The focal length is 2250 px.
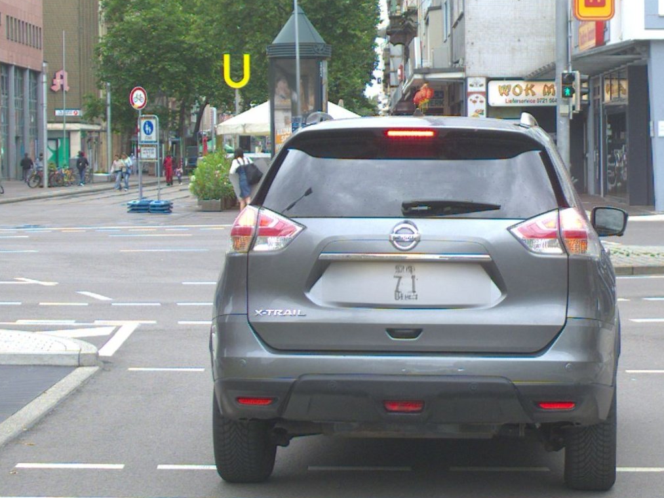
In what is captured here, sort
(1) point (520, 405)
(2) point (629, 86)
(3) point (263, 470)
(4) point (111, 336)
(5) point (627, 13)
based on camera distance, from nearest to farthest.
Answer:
(1) point (520, 405) → (3) point (263, 470) → (4) point (111, 336) → (5) point (627, 13) → (2) point (629, 86)

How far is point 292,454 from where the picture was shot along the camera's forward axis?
10.0m

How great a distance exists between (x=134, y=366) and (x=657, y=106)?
3848 cm

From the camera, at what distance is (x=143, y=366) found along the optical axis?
16.0 meters

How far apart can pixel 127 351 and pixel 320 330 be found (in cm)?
807

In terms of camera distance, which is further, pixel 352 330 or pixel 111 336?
pixel 111 336

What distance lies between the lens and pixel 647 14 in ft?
163

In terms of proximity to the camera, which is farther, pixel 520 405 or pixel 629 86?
pixel 629 86

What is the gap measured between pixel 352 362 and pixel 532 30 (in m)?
54.4

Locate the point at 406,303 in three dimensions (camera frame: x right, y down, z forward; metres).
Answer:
(0.31, 0.22, 9.15)

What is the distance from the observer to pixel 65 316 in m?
20.1

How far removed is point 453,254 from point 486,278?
19cm

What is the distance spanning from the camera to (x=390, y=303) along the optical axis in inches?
361

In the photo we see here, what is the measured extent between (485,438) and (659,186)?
44401 mm

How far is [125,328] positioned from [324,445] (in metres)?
9.38

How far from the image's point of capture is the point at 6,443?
1163 cm

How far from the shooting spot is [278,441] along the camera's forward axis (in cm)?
945

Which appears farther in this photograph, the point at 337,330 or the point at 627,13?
the point at 627,13

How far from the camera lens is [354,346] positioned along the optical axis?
9.16 meters

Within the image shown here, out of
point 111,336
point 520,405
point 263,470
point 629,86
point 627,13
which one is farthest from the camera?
point 629,86

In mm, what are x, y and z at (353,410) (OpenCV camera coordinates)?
(89, 651, 9134)

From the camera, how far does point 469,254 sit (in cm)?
909

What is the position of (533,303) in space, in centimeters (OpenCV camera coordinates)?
(82, 22, 914)
